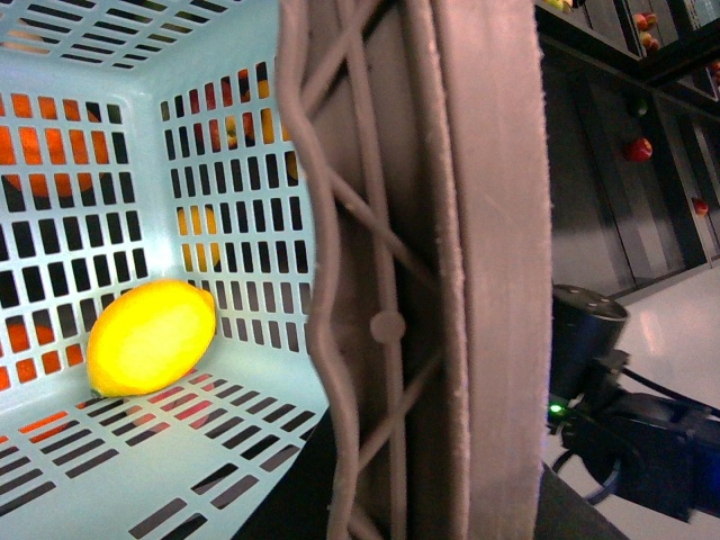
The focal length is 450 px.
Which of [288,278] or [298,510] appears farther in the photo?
[288,278]

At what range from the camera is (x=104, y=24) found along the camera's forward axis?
232 millimetres

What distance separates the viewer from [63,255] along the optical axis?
0.915 ft

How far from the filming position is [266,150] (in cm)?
26.8

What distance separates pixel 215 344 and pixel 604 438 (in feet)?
0.865

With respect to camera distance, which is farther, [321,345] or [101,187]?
[101,187]

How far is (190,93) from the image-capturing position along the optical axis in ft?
0.950

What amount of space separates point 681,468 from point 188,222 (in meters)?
0.338

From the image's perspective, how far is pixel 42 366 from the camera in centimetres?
27.8

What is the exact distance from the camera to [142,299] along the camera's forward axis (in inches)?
11.48

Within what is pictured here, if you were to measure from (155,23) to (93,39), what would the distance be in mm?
42

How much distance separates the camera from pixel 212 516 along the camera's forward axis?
0.201 metres

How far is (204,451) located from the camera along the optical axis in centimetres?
24.2

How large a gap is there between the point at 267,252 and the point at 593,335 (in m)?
0.207

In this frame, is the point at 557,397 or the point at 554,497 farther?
the point at 557,397

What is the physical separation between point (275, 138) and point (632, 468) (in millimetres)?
285

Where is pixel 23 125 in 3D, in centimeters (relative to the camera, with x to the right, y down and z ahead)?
(-19.9, -8.8, 26.3)

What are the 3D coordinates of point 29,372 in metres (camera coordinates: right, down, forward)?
(-0.202, 0.060, 0.273)

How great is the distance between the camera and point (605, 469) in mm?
272

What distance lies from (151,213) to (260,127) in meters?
0.114

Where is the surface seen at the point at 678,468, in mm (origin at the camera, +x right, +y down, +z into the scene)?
(176, 107, 245)
